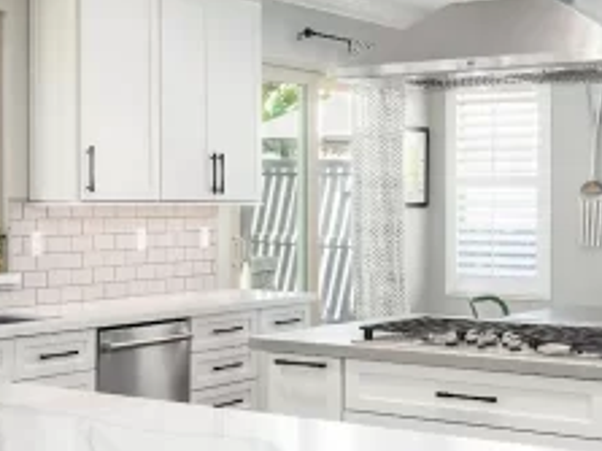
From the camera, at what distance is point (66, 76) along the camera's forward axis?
4.93m

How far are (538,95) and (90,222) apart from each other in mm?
3469

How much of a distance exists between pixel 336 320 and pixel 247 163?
179 centimetres

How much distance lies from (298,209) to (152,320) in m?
2.35

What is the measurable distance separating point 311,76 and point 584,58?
3767 mm

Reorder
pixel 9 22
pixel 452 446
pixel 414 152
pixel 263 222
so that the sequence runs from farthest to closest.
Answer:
pixel 414 152
pixel 263 222
pixel 9 22
pixel 452 446

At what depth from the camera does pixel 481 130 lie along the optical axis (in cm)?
800

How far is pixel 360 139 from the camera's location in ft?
24.2

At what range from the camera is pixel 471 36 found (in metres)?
3.61

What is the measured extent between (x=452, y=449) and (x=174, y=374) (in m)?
3.03

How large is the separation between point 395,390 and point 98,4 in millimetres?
2271

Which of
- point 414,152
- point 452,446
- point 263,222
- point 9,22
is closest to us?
point 452,446

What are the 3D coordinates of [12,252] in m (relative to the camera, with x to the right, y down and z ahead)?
(-1.22, 0.11, 5.05)

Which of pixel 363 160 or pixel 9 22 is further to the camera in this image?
pixel 363 160

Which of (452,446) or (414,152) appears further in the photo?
(414,152)

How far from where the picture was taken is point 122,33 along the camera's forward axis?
510 centimetres

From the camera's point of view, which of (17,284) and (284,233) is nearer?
(17,284)

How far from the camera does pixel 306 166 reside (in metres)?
7.13

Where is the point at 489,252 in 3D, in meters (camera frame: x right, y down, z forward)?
(1.25, 0.18, 7.93)

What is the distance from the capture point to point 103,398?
2545 millimetres

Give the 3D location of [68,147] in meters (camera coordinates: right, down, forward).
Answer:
(-0.96, -0.32, 4.94)

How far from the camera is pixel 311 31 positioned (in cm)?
690

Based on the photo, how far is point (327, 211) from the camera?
24.0 ft
